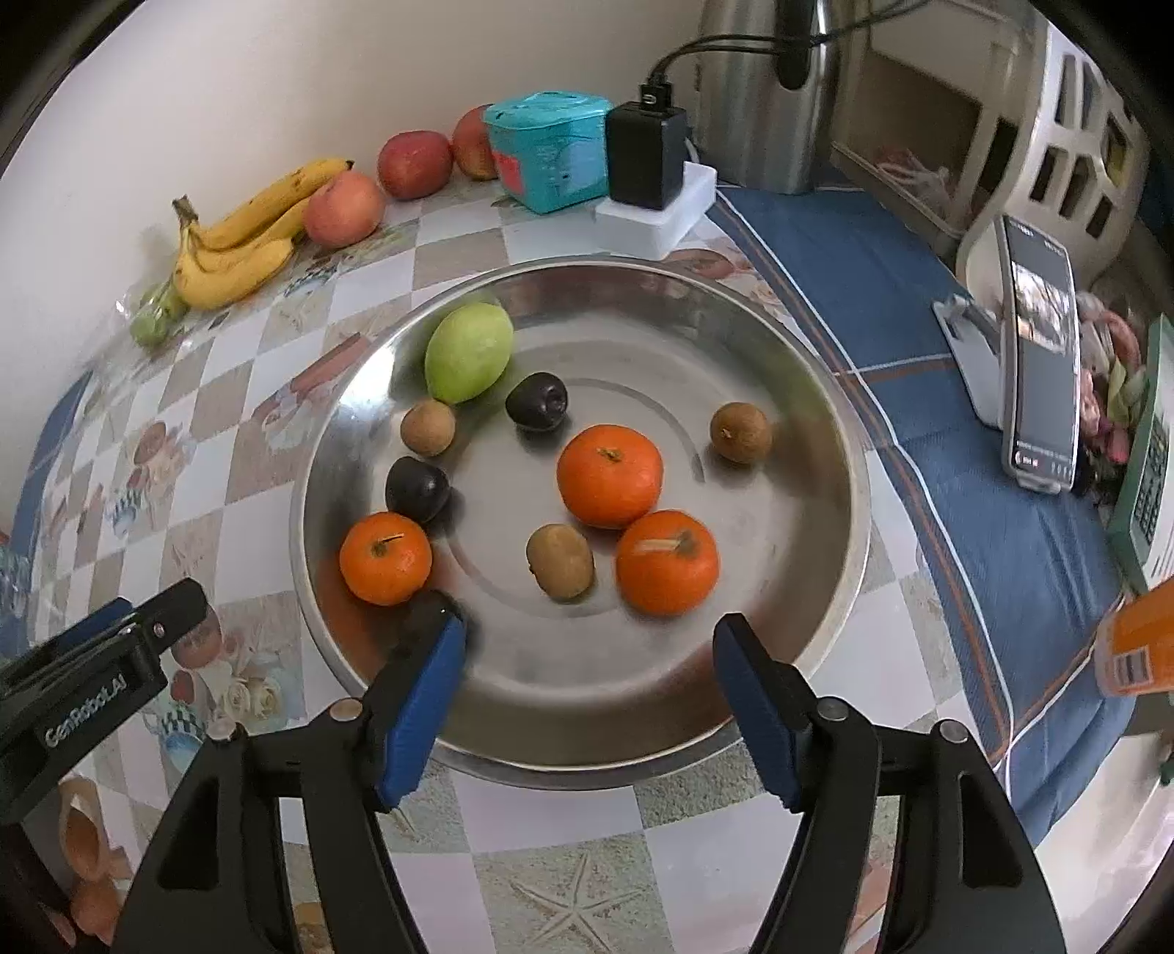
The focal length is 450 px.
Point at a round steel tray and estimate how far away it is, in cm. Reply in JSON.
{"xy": [588, 693], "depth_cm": 15.4}
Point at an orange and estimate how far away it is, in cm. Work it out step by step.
Pixel: (609, 472)
Edges: (556, 476), (662, 476)
Size in the image = 662 - 556 = 106 px
Physical size ~ 3.8 cm
Distance from the camera = focal length * physical size / size in the image = 450 * 3.8 / 106 = 16.1 cm
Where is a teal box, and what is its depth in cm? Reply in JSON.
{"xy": [544, 137], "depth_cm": 22.5}
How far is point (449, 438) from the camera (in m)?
0.194
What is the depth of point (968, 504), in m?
0.169
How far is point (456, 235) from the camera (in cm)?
28.3
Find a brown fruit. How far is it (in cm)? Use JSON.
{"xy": [739, 428], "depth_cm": 17.0}
